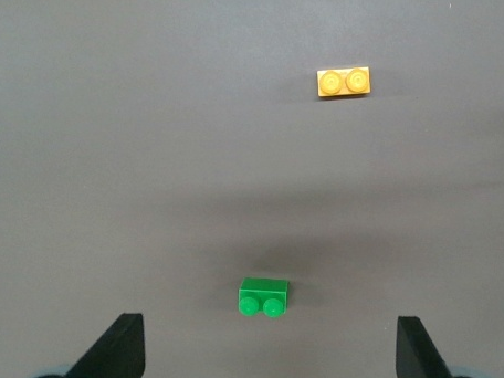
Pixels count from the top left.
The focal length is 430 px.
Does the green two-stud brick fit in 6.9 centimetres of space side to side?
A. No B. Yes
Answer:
B
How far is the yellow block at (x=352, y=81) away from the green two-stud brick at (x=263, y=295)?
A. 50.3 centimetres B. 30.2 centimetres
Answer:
B
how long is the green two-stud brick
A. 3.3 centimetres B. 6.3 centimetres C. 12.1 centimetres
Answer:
B
